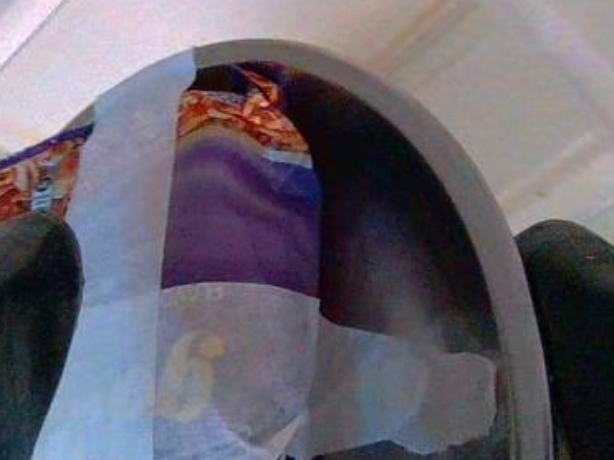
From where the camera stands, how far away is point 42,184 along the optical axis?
0.450ft

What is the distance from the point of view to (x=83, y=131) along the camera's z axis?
0.452ft

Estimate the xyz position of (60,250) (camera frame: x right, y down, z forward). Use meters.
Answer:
(-0.035, 0.003, 0.092)

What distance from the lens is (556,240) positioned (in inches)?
3.54

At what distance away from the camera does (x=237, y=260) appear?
0.108 metres

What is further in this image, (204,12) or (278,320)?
(204,12)

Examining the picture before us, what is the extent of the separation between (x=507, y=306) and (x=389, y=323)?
0.93 inches

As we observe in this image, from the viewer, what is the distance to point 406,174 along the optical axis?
106mm

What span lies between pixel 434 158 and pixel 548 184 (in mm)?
231

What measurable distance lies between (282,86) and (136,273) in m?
0.043

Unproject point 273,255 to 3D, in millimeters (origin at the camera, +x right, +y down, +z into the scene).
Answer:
(-5, 4, 111)

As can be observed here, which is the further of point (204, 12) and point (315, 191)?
point (204, 12)

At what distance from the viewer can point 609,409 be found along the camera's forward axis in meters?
0.076

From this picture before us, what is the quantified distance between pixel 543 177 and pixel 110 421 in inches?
10.16

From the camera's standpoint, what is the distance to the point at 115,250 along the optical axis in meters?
0.114

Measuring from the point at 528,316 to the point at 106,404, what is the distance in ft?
0.208

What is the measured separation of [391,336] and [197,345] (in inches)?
1.17

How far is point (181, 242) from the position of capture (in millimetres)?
110

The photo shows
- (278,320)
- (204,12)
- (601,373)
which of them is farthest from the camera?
(204,12)

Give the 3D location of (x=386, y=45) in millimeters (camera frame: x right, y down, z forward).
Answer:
(44, -102, 375)

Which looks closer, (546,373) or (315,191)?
(546,373)

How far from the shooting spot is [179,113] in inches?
4.94

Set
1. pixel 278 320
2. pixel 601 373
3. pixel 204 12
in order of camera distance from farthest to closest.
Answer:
1. pixel 204 12
2. pixel 278 320
3. pixel 601 373
